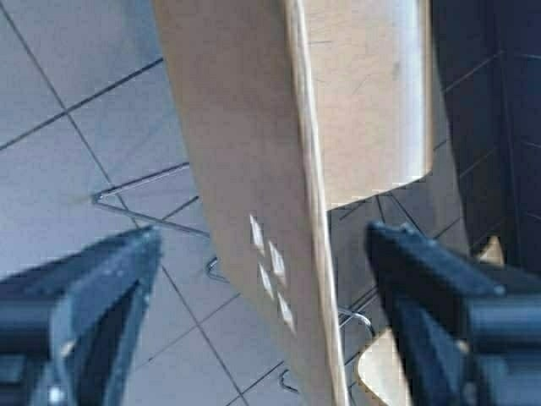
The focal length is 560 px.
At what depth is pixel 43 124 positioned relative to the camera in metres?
0.90

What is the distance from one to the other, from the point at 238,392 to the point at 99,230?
56.2 cm

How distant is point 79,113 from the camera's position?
0.92m

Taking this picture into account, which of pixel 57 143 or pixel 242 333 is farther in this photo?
pixel 242 333

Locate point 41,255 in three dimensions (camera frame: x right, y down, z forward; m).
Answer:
(-0.398, 0.061, 0.974)

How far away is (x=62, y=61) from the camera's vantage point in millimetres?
878

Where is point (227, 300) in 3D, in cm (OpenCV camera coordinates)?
(-9.5, 17.4, 121.8)

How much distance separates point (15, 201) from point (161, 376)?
1.647 feet

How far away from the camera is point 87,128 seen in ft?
3.06

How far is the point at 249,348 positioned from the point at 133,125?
595 mm

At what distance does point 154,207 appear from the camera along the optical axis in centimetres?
104.9

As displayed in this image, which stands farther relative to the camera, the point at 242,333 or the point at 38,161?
the point at 242,333

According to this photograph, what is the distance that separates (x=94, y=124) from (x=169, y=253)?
0.29 metres

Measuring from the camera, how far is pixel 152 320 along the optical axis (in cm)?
114.1

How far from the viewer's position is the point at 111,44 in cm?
90.7

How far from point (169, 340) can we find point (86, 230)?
1.041 feet

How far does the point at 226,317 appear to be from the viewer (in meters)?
1.23

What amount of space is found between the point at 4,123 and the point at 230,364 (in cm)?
71.7

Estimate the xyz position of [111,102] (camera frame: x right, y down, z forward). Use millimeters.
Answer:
(-268, -197, 940)

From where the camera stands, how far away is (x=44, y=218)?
95.0cm
